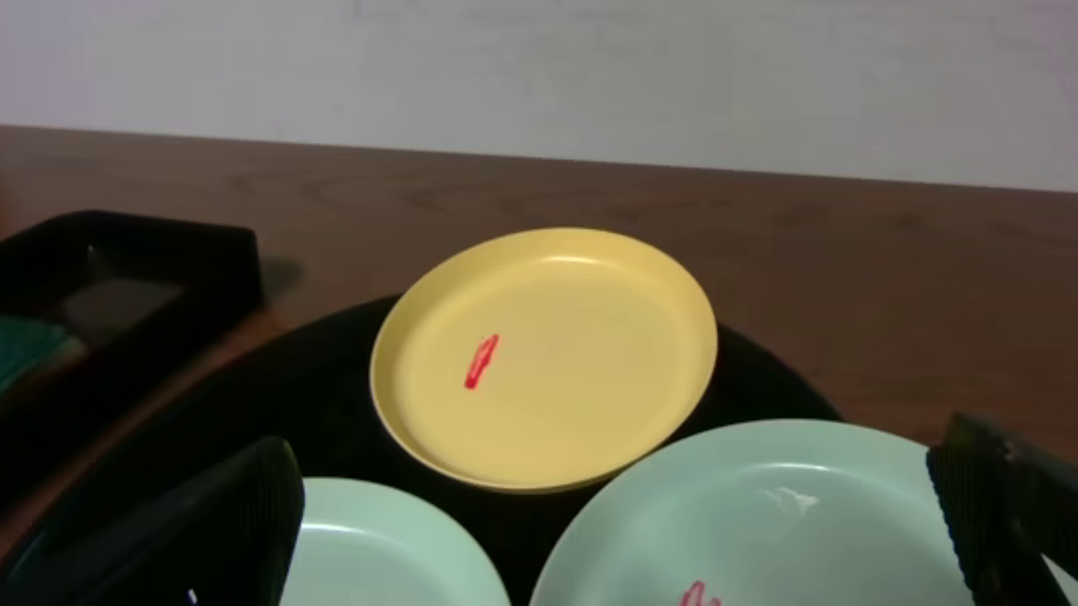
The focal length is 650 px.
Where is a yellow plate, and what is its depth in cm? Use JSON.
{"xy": [542, 353], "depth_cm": 36.0}
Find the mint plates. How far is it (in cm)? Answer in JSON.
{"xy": [385, 557], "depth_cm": 26.4}
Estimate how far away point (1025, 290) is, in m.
0.44
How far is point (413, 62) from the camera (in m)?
0.64
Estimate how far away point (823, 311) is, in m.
0.42
